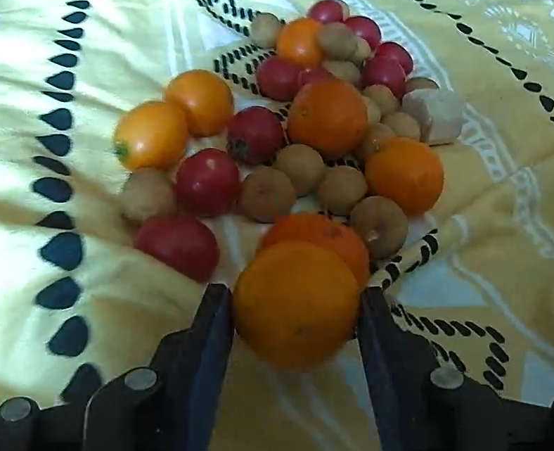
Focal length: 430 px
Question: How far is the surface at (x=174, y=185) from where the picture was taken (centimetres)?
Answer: It's 17 cm away.

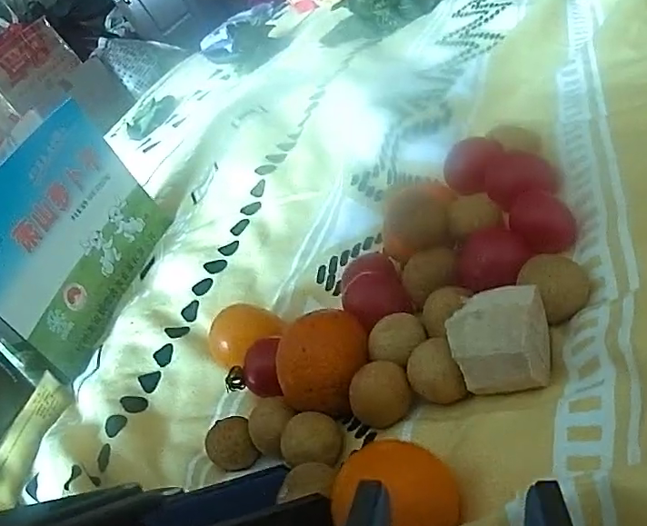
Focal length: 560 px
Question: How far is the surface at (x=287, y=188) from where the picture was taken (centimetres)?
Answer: It's 38 cm away.

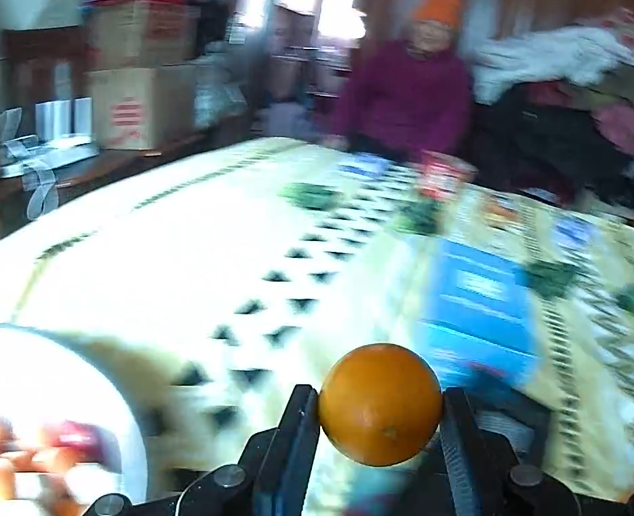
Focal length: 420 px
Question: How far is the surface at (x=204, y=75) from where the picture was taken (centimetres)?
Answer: It's 176 cm away.

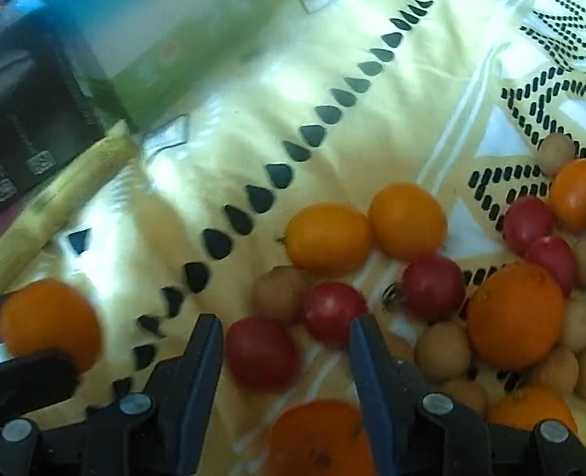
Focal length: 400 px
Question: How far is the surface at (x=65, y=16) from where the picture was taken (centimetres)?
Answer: It's 18 cm away.

